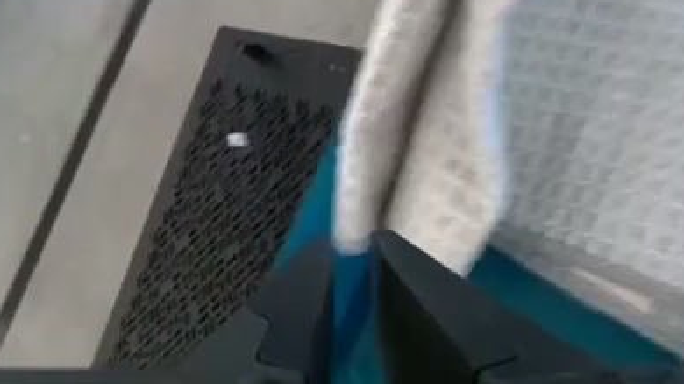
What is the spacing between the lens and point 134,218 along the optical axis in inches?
58.03

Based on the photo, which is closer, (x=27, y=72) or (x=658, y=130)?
(x=658, y=130)

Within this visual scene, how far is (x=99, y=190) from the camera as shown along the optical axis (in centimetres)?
156.2

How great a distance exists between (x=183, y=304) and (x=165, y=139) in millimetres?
949

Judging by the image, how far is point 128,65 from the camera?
1.613m

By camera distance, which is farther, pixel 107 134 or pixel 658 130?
pixel 107 134

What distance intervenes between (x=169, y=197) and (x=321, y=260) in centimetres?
59.8

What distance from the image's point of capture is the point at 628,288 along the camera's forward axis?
179 millimetres

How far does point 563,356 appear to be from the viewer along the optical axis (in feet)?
0.209

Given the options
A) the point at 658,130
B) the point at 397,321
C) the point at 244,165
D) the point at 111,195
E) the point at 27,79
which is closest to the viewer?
the point at 397,321

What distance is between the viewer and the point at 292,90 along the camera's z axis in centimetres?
60.4

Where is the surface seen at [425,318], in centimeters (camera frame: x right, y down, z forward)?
(1.0, 1.6, 7.4)

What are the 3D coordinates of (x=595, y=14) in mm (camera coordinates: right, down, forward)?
(79, -56, 182)

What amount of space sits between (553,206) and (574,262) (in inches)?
0.80

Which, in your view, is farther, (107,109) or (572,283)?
(107,109)

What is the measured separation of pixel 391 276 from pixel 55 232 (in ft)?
5.745

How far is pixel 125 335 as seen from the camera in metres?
0.646

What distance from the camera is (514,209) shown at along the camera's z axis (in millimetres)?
182

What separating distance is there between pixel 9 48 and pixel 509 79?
7.248 ft

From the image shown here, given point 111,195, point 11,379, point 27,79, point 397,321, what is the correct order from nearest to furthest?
point 11,379, point 397,321, point 111,195, point 27,79

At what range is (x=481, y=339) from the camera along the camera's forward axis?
6.7cm

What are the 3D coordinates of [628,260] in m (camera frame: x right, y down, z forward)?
(0.084, 0.020, 0.175)

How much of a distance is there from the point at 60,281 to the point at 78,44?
75.9 cm
